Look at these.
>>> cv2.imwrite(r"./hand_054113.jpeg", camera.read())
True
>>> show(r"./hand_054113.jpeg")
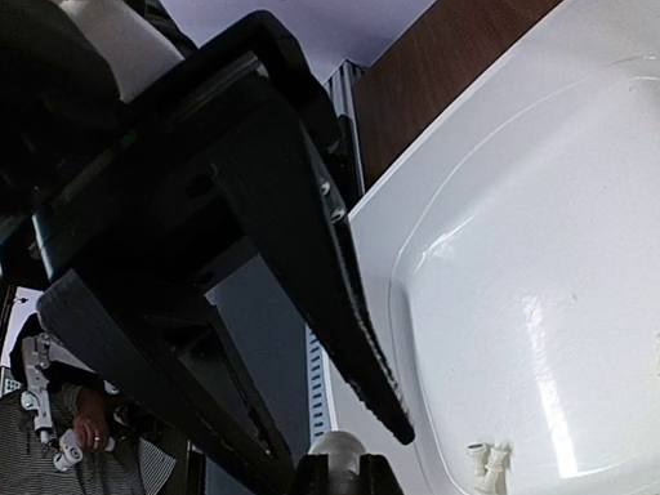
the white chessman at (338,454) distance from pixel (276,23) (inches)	4.0
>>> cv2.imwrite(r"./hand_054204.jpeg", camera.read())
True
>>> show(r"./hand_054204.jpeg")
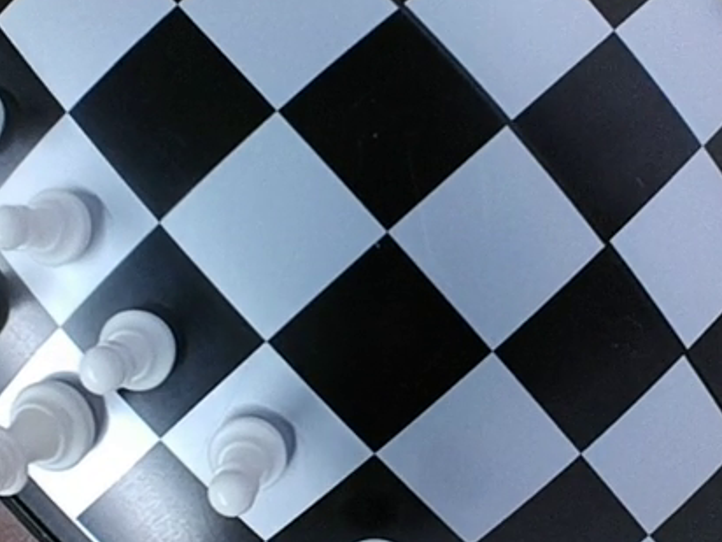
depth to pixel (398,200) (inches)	4.4
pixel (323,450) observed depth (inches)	4.6
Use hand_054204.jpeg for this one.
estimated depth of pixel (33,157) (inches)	4.3
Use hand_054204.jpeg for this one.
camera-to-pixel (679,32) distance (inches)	4.4
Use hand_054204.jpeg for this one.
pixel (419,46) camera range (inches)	4.3
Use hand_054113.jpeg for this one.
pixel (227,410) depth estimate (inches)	4.3
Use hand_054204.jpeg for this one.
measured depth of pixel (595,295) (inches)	4.5
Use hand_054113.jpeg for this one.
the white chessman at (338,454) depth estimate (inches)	3.6
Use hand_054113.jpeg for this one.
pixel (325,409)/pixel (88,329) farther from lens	pixel (325,409)
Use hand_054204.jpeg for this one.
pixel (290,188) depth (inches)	4.4
